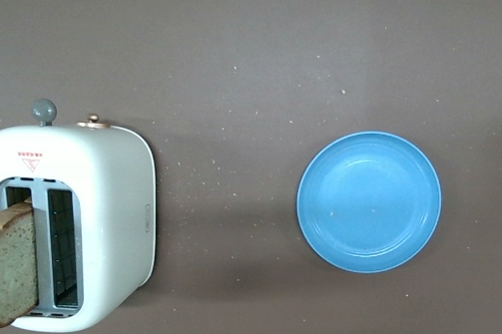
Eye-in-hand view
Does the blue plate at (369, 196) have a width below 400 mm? yes
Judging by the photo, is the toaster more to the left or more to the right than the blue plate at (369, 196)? left
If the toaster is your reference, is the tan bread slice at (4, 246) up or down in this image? down
